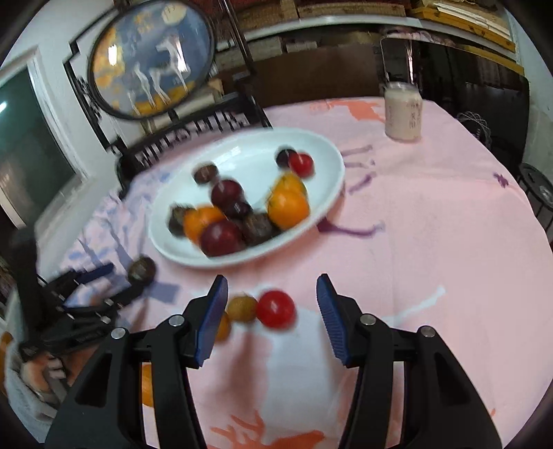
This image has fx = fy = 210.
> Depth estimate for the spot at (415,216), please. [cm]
around 18.1 cm
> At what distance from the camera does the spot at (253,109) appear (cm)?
around 38.9 cm
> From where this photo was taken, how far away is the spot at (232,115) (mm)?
around 422 mm
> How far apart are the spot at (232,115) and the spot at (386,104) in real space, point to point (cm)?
around 31.8 cm
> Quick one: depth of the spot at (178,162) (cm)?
around 43.1 cm
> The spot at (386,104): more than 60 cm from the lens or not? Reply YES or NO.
NO
